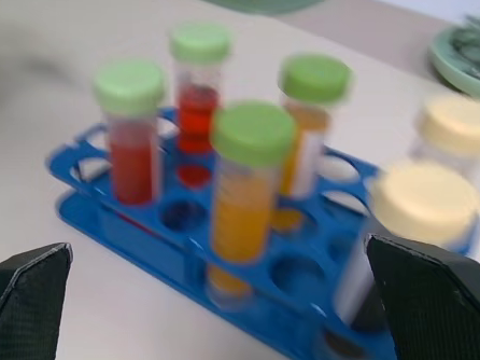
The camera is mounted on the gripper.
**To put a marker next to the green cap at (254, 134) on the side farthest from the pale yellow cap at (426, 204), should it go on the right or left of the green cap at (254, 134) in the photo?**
left

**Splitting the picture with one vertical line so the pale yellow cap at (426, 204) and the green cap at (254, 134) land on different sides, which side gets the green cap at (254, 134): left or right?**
left

